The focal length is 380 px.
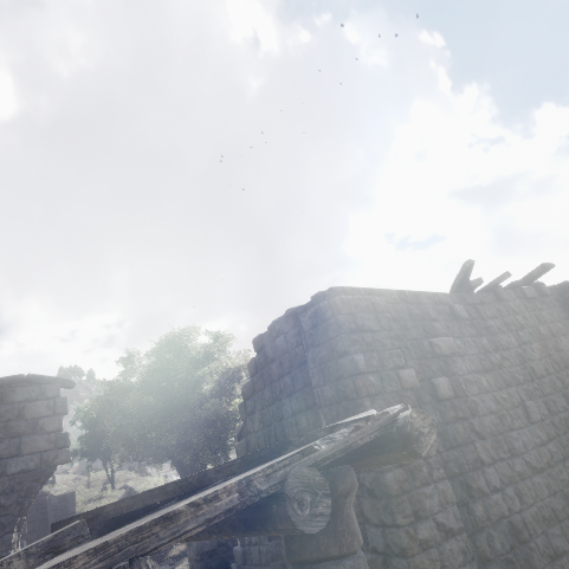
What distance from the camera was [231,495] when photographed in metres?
1.87

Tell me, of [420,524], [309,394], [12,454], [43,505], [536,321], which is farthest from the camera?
[43,505]

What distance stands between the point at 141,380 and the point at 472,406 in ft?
62.0

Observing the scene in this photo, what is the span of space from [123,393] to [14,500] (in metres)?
9.97

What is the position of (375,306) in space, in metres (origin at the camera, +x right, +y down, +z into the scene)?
(1.74, 0.43, 7.39)

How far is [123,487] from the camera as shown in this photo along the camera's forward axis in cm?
3844

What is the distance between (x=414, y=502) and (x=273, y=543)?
15.7ft

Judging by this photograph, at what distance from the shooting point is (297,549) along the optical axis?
2.37 meters

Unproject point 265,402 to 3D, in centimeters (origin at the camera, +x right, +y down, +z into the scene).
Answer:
(-49, 297, 965)

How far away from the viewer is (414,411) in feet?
8.53

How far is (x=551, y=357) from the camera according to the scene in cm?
1054

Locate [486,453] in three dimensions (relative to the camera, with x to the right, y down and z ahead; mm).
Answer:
(3868, 3243, 7607)

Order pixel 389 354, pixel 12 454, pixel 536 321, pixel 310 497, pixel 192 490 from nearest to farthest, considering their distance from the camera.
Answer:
pixel 310 497 < pixel 192 490 < pixel 389 354 < pixel 12 454 < pixel 536 321

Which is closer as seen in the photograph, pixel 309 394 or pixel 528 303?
pixel 309 394

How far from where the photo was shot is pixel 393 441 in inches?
102

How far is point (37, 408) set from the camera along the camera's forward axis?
9.88 m

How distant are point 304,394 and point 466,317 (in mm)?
4430

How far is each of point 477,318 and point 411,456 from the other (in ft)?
27.2

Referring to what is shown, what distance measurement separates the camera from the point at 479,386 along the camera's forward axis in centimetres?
850

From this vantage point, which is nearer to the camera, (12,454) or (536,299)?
(12,454)

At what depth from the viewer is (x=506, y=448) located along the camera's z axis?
7.97 m

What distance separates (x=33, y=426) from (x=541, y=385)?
12.8m

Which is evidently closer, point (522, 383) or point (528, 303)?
point (522, 383)
